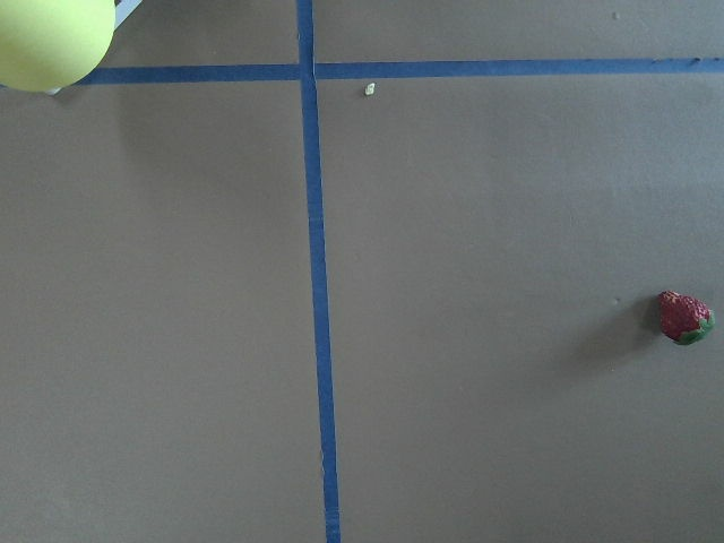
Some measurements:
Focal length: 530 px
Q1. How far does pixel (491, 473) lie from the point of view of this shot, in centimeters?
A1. 37.1

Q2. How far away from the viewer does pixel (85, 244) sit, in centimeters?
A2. 33.0

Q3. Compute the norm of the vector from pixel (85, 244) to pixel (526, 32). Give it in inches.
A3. 12.3

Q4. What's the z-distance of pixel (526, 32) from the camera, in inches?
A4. 13.5

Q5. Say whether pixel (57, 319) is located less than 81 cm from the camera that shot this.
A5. yes

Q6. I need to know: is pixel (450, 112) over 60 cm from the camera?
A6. no

